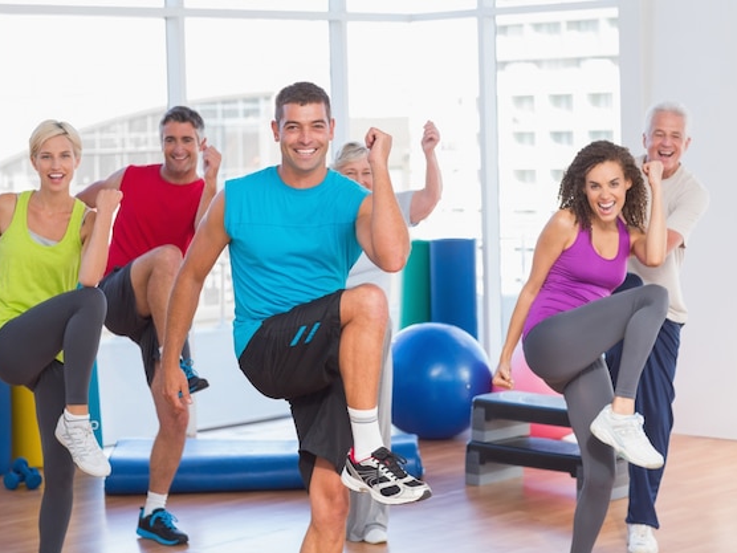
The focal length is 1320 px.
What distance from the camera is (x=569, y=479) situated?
646 centimetres

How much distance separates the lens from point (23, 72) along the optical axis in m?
7.27

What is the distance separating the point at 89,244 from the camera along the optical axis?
4.50 meters

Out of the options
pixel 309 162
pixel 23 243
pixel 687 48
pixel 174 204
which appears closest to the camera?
pixel 309 162

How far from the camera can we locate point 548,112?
27.0ft

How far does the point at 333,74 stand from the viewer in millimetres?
8288

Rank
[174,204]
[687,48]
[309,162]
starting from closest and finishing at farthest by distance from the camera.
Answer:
[309,162] < [174,204] < [687,48]

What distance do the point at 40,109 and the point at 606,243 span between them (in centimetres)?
397

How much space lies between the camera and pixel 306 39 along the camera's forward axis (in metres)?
8.22

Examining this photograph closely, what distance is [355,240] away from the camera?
388 cm

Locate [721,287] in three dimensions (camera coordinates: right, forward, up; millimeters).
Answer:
(1943, 7246, -58)

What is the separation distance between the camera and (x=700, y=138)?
727 centimetres

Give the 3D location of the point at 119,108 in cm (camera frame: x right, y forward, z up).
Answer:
(-144, 762, 98)

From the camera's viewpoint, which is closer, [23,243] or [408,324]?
[23,243]

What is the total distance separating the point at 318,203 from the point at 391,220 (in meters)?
0.27

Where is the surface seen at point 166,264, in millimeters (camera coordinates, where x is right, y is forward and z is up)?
(-798, 5187, 47)

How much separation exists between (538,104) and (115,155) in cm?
264

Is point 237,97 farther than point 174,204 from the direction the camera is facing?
Yes

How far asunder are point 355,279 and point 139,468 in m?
1.69

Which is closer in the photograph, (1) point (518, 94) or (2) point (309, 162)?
(2) point (309, 162)

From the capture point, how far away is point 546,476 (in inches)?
256

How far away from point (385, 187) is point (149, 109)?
4289 millimetres

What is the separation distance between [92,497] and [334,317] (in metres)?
2.99
